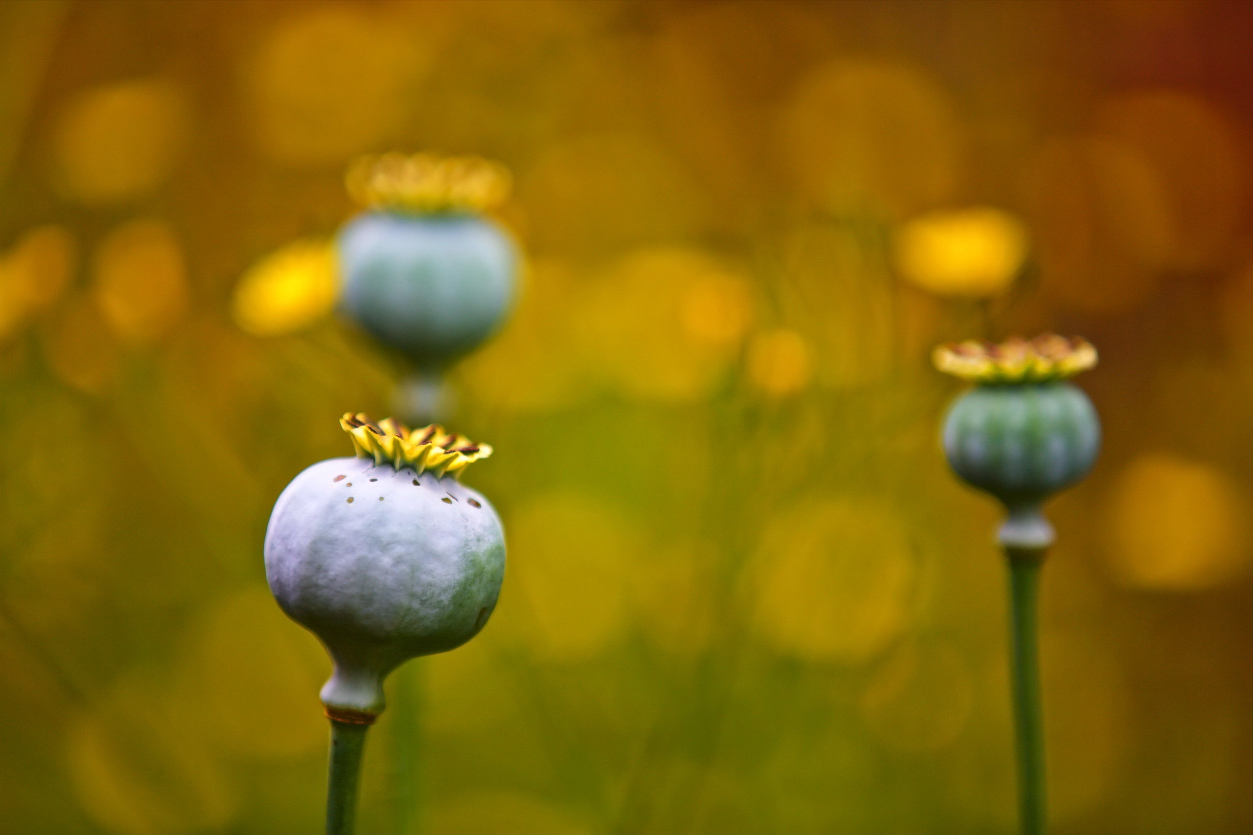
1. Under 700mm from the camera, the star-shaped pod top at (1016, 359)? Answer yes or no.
Yes
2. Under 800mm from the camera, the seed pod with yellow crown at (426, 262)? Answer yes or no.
Yes
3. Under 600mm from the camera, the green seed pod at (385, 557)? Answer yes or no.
Yes
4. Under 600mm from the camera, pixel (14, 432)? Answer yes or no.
Yes
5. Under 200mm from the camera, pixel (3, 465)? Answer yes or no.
No
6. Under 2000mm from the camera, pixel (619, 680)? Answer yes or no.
Yes
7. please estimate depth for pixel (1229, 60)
630mm
